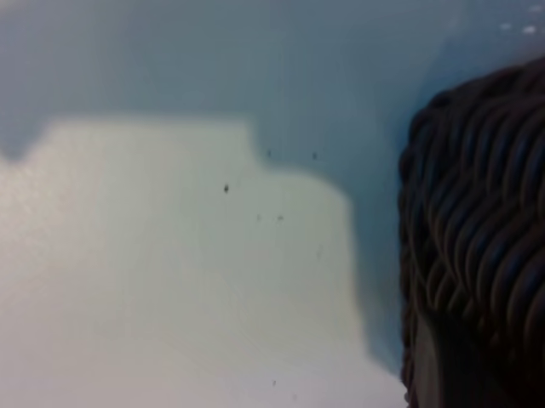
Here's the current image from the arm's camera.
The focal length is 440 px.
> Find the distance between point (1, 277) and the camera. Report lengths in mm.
156 mm
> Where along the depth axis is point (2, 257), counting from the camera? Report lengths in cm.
15.5 cm
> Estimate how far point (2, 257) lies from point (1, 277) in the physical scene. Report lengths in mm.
8 mm
